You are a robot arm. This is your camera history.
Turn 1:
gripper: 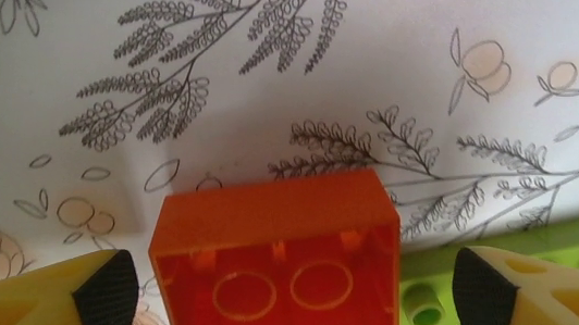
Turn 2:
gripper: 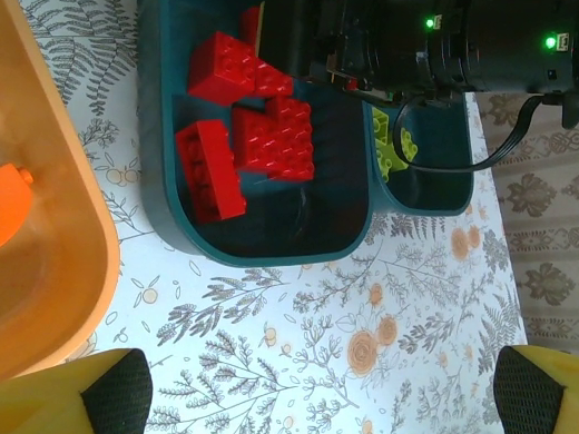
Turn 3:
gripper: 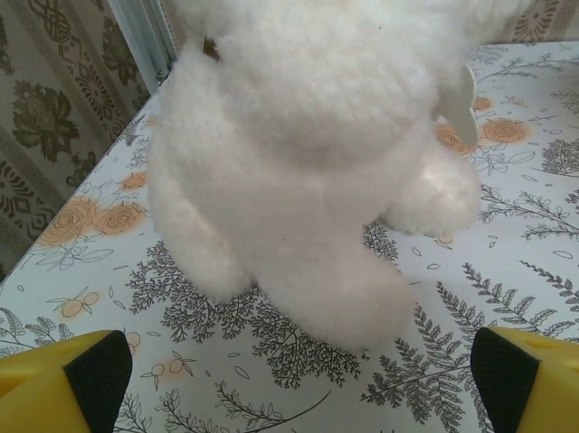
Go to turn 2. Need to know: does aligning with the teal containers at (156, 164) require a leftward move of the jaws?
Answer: Yes.
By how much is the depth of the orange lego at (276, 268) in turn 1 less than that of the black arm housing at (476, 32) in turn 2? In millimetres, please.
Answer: 111 millimetres.
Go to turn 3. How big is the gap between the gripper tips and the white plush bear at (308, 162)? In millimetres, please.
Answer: 52 millimetres.
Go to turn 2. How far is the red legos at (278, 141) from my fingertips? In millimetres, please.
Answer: 251 millimetres.
